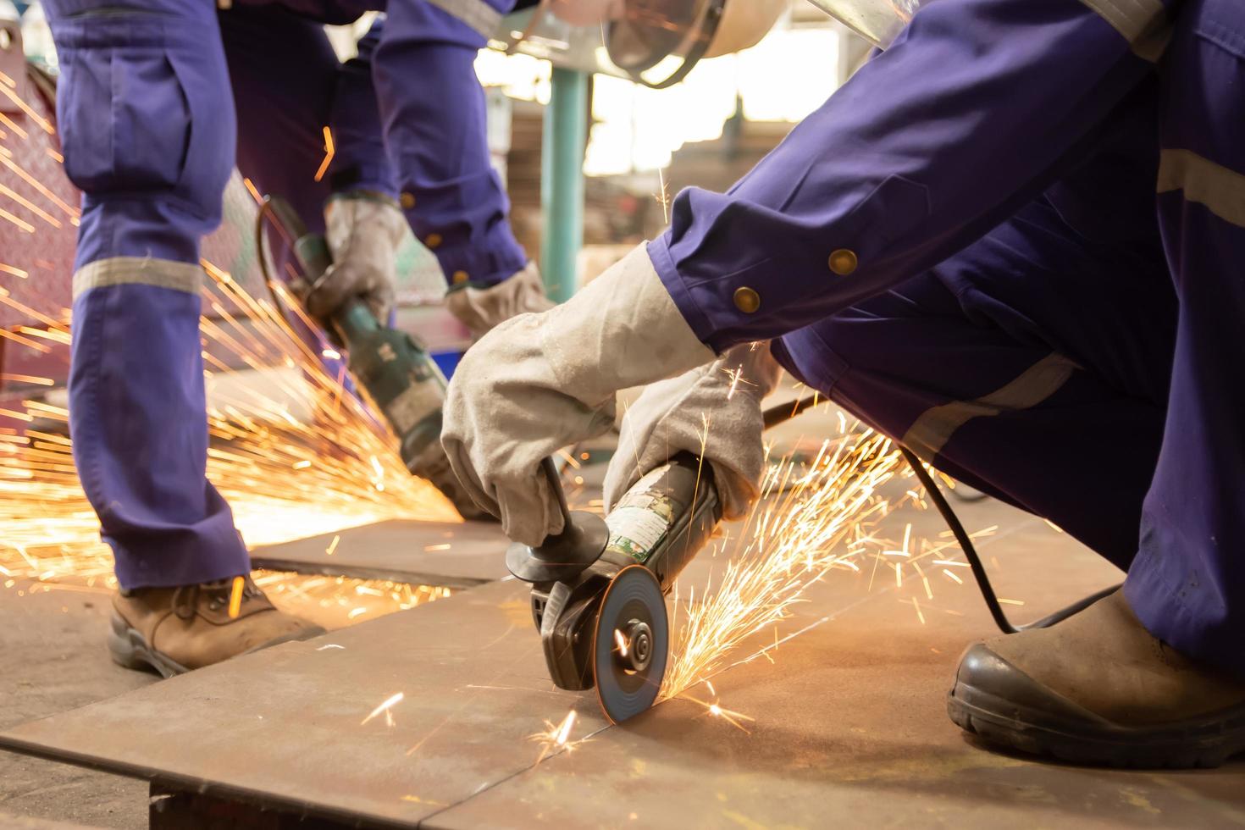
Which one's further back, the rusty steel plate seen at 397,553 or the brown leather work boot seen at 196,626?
The rusty steel plate.
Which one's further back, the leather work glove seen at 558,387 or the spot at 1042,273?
The spot at 1042,273.
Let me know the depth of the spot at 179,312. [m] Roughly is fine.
1.62 meters.
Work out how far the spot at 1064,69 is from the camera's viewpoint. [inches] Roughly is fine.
47 inches.
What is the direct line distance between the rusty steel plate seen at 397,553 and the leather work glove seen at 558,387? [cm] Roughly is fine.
73 centimeters.
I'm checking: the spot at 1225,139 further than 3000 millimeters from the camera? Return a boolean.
False
